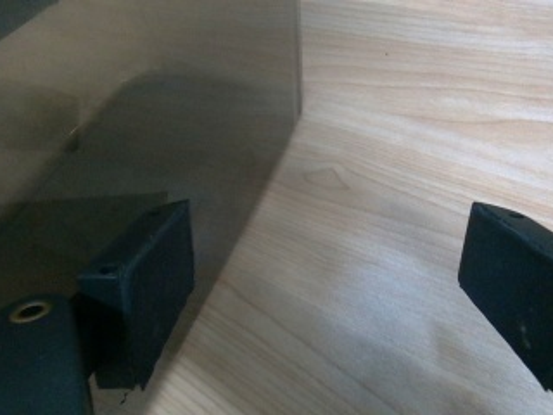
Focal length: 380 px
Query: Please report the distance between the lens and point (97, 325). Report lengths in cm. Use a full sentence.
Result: Point (97, 325) has a depth from the camera of 6.7 centimetres.
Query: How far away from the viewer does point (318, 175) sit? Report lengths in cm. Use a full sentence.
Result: Point (318, 175) appears at a camera distance of 16.8 centimetres.
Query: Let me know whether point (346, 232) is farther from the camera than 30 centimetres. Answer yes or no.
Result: No
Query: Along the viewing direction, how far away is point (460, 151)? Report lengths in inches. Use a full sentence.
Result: The distance from the camera to point (460, 151) is 6.3 inches.
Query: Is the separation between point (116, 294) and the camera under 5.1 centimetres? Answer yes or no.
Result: No
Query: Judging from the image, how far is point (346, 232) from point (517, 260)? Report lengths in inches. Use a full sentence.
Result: As the crow flies, point (346, 232) to point (517, 260) is 3.0 inches.
